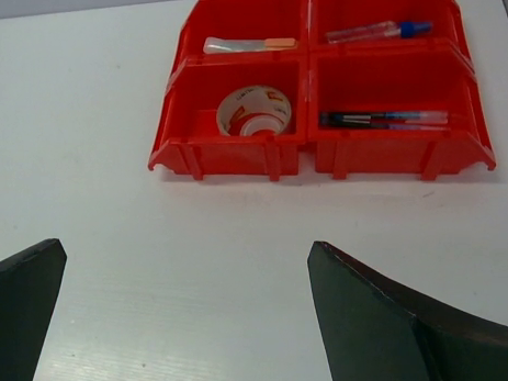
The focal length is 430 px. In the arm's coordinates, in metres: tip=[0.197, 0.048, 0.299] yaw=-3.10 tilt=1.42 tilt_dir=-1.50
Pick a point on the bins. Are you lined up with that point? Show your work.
Bins: pixel (237, 157)
Where the gripper would land if lowered straight down: (266, 377)
Offset right in the picture ≈ -0.011 m
Offset up in the picture ≈ 0.214 m
Picture right, in the arm's axes = (cos(yaw), sin(yaw)) = (cos(-3.10), sin(-3.10)) = (-0.999, -0.042)
Picture up, in the arm's axes = (-sin(yaw), cos(yaw)) = (0.042, -0.999)
Move = offset right × picture right + offset up × picture up = -0.011 × (-0.999, -0.042) + 0.214 × (0.042, -0.999) = (0.020, -0.213) m
New position = tip + move = (0.197, 0.048) + (0.020, -0.213) = (0.217, -0.165) m
Distance to move = √(0.020² + (-0.213)²) = 0.214 m
Lined up (within 0.02 m)? 0.214 ≥ 0.02, so no
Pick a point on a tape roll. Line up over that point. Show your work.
Tape roll: pixel (255, 110)
Where the gripper would land if lowered straight down: (266, 377)
Offset right in the picture ≈ 0.010 m (as if seen from straight overhead; perspective puts the point's pixel left of the landing spot)
Offset up in the picture ≈ 0.295 m
Picture right, in the arm's axes = (cos(yaw), sin(yaw)) = (cos(-3.10), sin(-3.10)) = (-0.999, -0.042)
Picture up, in the arm's axes = (-sin(yaw), cos(yaw)) = (0.042, -0.999)
Move = offset right × picture right + offset up × picture up = 0.010 × (-0.999, -0.042) + 0.295 × (0.042, -0.999) = (0.002, -0.295) m
New position = tip + move = (0.197, 0.048) + (0.002, -0.295) = (0.199, -0.247) m
Distance to move = √(0.002² + (-0.295)²) = 0.295 m
Lined up before the move (within 0.02 m)? 0.295 ≥ 0.02, so no
